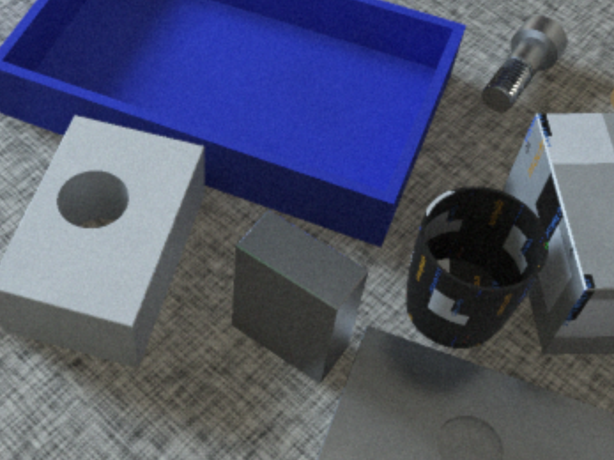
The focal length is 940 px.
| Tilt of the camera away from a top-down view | 35° |
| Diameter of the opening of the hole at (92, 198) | 0.04 m |
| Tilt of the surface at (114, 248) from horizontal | 0° |
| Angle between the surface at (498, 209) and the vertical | 1° |
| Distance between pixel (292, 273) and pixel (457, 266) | 0.13 m |
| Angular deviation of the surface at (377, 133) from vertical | 90° |
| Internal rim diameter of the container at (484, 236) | 0.06 m |
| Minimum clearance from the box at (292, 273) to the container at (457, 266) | 0.03 m |
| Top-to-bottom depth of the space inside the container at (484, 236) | 0.06 m |
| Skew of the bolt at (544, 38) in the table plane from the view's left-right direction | 57° |
